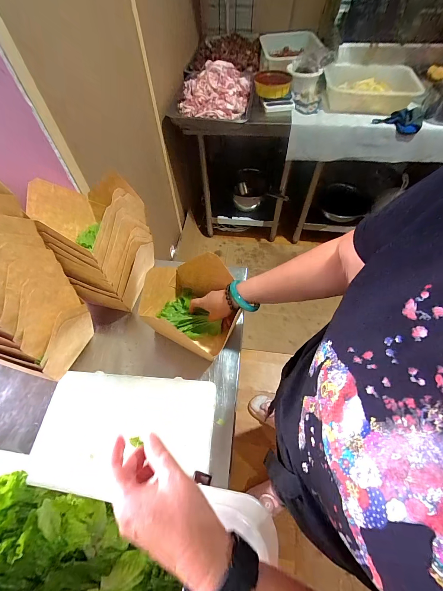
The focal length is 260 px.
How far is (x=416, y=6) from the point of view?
1170 millimetres

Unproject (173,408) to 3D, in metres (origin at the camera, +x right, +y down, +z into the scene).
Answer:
(-0.092, 0.218, 0.498)

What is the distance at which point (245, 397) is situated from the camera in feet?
4.196

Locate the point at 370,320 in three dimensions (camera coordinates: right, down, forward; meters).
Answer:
(0.137, 0.023, 0.237)

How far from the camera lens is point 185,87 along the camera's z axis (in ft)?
4.234

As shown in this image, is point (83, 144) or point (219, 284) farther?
point (83, 144)

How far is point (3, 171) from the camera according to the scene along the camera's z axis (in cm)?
56.3

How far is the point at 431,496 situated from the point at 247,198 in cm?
161.3

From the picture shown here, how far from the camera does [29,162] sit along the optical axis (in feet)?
1.789

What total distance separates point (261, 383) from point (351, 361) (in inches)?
44.38

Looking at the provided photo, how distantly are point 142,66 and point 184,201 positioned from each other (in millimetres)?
826

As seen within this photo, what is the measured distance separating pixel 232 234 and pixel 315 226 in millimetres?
560

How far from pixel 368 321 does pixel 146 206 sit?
135.4 centimetres

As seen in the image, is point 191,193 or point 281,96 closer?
point 281,96

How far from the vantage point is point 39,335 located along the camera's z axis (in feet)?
1.428

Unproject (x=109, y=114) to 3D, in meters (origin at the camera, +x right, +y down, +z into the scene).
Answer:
(-0.438, -0.705, 1.008)

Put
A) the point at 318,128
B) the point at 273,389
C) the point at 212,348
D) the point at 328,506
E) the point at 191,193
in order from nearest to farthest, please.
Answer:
the point at 328,506
the point at 212,348
the point at 318,128
the point at 273,389
the point at 191,193

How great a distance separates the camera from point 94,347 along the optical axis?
0.581 meters

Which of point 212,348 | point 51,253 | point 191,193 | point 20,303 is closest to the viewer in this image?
point 20,303

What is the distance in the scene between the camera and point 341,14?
1156mm

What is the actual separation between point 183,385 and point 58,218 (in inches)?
17.05

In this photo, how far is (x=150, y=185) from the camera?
131.7cm

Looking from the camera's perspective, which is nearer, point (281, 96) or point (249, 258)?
point (281, 96)
